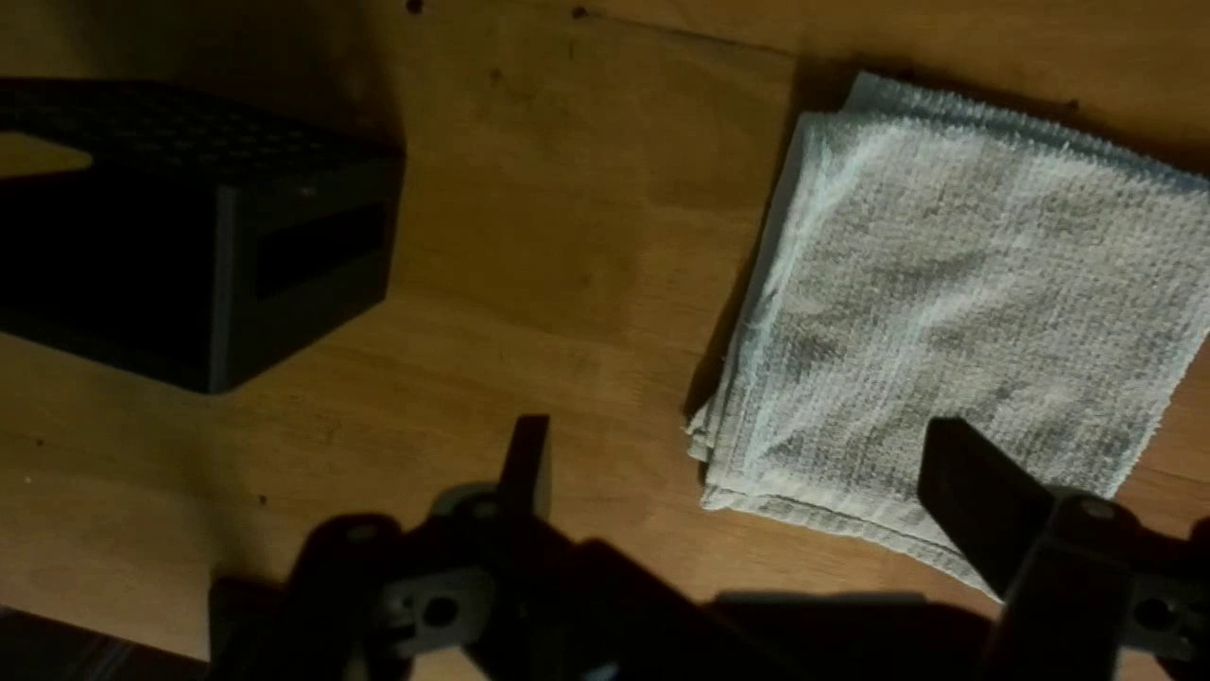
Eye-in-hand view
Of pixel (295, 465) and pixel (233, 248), pixel (233, 248) is higher.
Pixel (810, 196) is 0.7 inches above the work surface.
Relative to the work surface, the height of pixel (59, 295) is 5.1 inches.
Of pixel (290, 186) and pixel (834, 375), pixel (290, 186) is higher.
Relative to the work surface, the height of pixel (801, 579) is 0.0 inches.
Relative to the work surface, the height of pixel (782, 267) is 0.7 inches.
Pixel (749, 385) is 0.9 inches above the work surface.
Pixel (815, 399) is 0.6 inches above the work surface.
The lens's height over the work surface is 13.2 inches.
